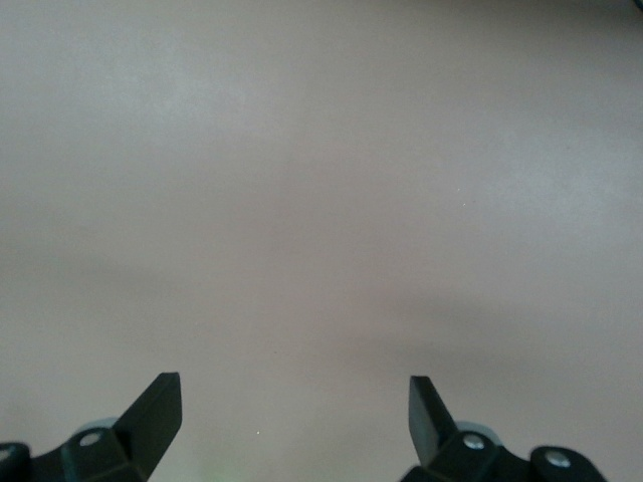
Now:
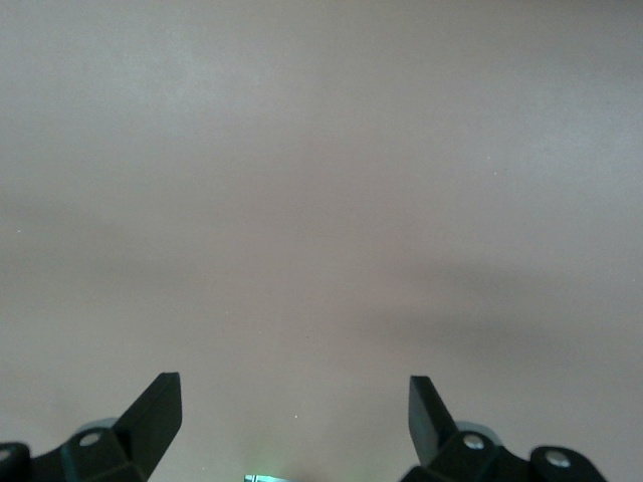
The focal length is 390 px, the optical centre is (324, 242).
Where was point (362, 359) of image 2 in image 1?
[327, 378]
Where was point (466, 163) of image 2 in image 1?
[437, 193]
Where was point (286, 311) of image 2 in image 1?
[256, 325]
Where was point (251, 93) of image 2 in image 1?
[237, 112]
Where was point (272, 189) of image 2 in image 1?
[251, 204]
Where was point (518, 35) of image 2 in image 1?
[490, 79]
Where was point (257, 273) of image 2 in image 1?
[230, 286]
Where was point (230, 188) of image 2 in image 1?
[210, 200]
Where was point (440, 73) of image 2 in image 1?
[417, 108]
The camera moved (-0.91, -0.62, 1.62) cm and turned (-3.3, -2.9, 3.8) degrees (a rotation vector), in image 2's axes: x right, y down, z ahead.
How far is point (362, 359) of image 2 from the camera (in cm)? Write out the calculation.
In image 1: (327, 378)
Lens distortion: small
With the camera's turn undone = (327, 378) rotated by (3.3, 2.9, -3.8) degrees = (355, 352)
Parallax in x = 355 - 362 = -7 px, too small to triangulate
Depth ≈ 60.0 cm
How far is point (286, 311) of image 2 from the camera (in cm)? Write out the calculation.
In image 1: (256, 325)
Lens distortion: small
With the camera's turn undone = (256, 325) rotated by (3.3, 2.9, -3.8) degrees = (282, 305)
Parallax in y = 305 - 311 = -6 px, too small to triangulate
Depth ≈ 58.8 cm
